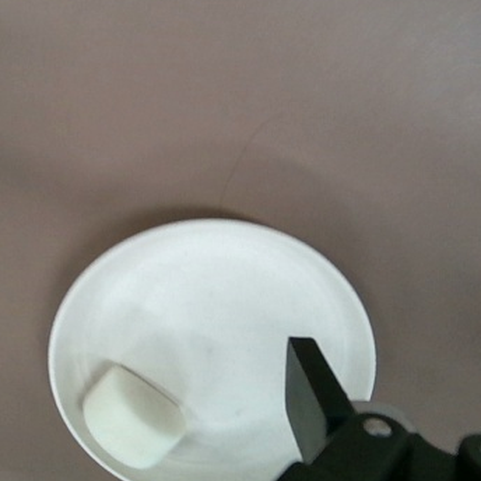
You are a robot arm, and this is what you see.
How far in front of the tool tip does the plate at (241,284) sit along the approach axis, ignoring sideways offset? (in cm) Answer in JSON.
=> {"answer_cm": 16.5}
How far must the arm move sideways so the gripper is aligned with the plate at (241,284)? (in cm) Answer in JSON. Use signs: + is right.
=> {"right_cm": 5.9}
